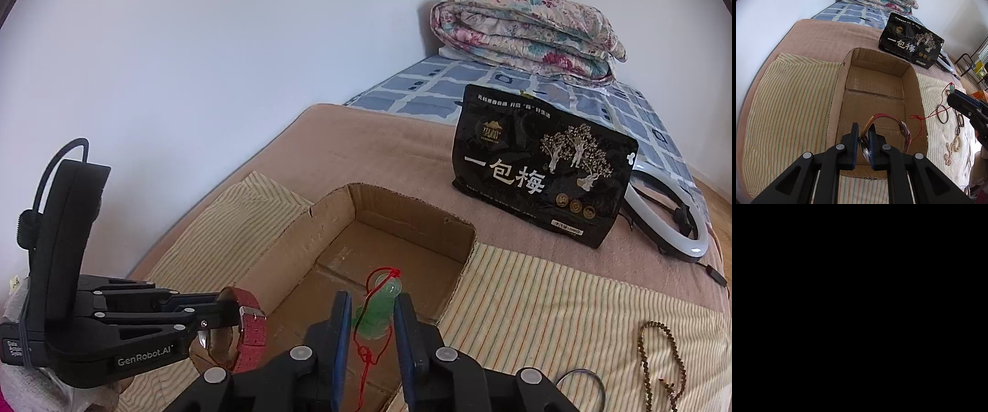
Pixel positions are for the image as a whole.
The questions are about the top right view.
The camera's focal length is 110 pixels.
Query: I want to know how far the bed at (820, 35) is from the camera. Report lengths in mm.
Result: Roughly 322 millimetres.
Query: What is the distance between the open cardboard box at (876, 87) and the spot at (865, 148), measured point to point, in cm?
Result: Roughly 17.7 centimetres.
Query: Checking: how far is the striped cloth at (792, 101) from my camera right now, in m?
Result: Roughly 0.202 metres.
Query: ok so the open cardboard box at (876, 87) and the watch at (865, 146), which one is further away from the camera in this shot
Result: The open cardboard box.
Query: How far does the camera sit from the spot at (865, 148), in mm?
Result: Roughly 111 millimetres.
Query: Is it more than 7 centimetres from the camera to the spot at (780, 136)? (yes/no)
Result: Yes.
